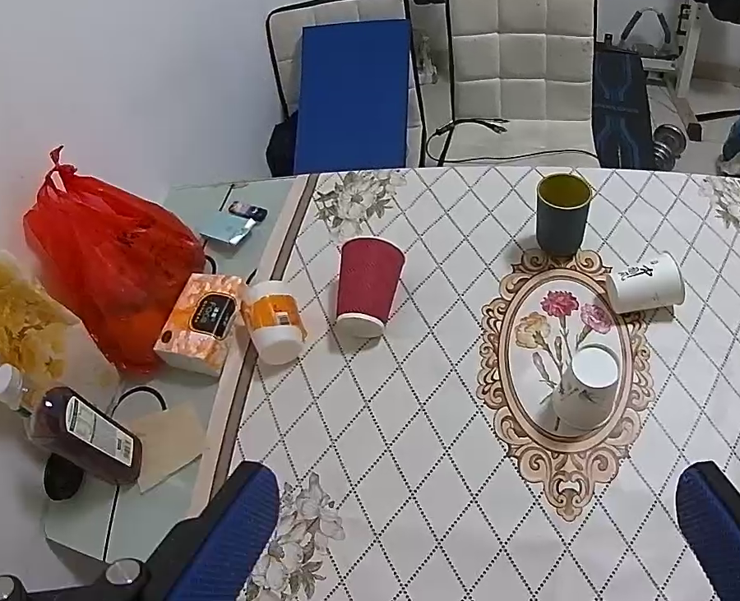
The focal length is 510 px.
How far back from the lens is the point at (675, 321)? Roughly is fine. It's about 0.59 m away.
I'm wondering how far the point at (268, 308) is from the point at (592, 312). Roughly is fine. They're about 0.43 m apart.
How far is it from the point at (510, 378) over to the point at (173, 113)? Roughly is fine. Roughly 0.88 m.
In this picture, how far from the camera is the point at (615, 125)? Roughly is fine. Approximately 1.72 m.
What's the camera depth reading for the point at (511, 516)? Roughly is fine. 0.50 m, roughly.
